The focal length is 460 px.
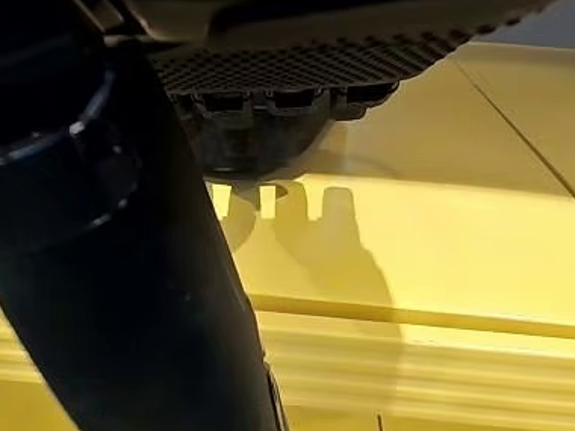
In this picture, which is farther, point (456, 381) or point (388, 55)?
point (456, 381)

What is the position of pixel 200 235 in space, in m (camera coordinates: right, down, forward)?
(-0.012, 0.003, 0.060)

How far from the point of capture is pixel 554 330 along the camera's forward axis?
6.17 inches

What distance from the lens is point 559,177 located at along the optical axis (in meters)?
0.24

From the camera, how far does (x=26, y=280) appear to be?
50mm

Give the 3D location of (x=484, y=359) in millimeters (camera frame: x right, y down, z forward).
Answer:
(62, 45, 146)

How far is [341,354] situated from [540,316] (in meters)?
0.07

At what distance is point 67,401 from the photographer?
5.9 centimetres

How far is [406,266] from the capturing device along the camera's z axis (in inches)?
6.73

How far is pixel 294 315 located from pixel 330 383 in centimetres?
2.5

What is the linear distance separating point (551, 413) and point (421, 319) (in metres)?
0.05

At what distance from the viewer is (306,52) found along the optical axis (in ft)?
0.23

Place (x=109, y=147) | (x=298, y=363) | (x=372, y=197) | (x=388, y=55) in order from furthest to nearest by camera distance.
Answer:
(x=372, y=197)
(x=298, y=363)
(x=388, y=55)
(x=109, y=147)

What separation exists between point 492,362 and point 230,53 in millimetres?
127

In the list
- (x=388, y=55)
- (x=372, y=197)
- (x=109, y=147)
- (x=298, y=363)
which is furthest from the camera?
(x=372, y=197)

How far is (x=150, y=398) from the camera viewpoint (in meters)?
0.06

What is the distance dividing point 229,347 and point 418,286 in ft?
0.37

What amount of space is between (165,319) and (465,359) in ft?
0.39

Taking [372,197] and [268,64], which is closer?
[268,64]

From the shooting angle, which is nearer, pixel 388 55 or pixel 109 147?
pixel 109 147

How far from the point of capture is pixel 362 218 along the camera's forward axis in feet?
0.62

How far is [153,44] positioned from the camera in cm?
6.2

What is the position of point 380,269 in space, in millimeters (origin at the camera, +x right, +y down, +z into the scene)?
(34, 20, 168)
